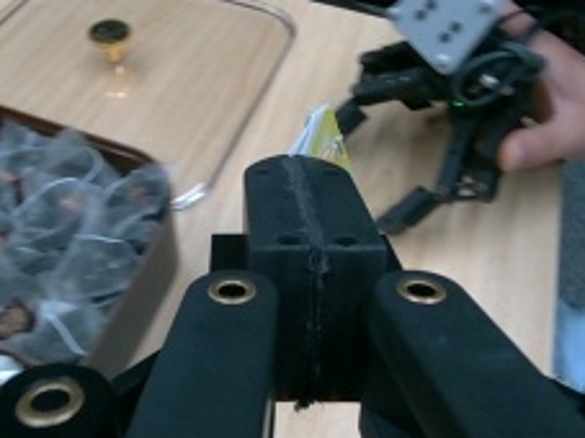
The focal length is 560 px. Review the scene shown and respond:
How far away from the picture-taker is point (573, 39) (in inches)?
14.49

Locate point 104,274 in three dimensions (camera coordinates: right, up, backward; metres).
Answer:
(-0.091, -0.027, -0.264)

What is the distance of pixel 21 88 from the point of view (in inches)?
16.63

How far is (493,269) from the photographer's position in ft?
1.195

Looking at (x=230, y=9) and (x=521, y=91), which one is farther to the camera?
(x=230, y=9)

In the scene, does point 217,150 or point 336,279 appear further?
point 217,150

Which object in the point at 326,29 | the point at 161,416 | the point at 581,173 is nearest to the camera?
the point at 161,416

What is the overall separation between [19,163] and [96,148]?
0.044 meters

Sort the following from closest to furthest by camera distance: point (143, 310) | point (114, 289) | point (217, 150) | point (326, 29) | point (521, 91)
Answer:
point (114, 289)
point (143, 310)
point (521, 91)
point (217, 150)
point (326, 29)

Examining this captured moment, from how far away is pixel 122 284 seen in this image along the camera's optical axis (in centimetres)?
26.5

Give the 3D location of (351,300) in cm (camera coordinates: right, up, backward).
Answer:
(0.9, -1.3, -9.1)

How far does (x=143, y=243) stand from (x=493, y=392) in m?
0.243

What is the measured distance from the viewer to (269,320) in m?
0.073

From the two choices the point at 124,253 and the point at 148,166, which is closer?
the point at 124,253

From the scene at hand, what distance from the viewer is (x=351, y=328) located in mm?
92

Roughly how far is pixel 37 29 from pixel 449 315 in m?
0.495

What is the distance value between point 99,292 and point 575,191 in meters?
1.271

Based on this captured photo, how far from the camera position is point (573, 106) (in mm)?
345

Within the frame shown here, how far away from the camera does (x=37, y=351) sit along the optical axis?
244 millimetres

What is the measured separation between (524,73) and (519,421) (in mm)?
280

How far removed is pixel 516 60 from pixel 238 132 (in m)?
0.197

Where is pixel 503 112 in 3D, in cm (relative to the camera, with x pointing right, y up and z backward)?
(11.9, 6.1, -32.5)

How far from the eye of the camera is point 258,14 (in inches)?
19.91
